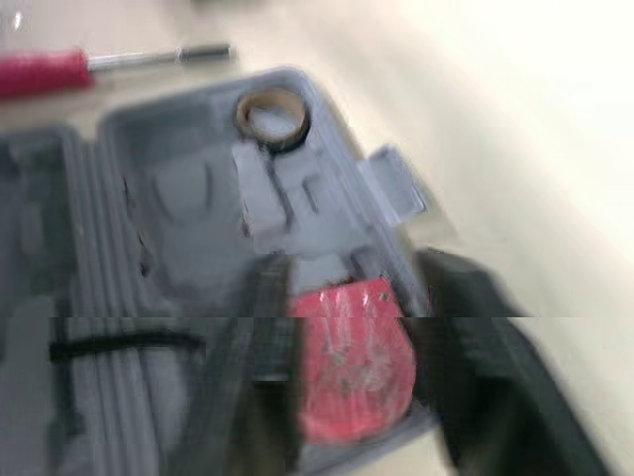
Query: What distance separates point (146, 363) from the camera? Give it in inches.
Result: Somewhere near 5.8 in.
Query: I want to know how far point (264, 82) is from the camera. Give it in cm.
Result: Around 22.4 cm.
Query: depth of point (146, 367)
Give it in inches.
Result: Depth: 5.8 in.
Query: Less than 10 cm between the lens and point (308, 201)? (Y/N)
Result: N.
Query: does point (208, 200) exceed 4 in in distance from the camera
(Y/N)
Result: Y.
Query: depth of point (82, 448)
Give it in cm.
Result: 13.9 cm from the camera.
